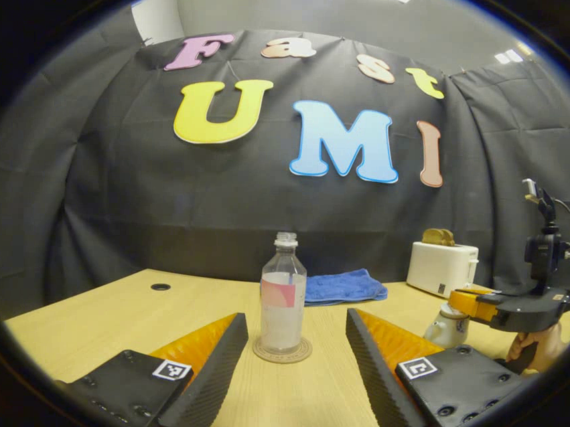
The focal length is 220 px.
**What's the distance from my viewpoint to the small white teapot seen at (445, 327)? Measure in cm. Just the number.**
22.8

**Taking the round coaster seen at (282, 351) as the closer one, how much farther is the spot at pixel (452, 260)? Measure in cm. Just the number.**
18.2

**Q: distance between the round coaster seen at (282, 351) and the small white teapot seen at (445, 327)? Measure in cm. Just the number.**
27.5

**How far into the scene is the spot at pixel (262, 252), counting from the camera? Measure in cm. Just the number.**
66.3

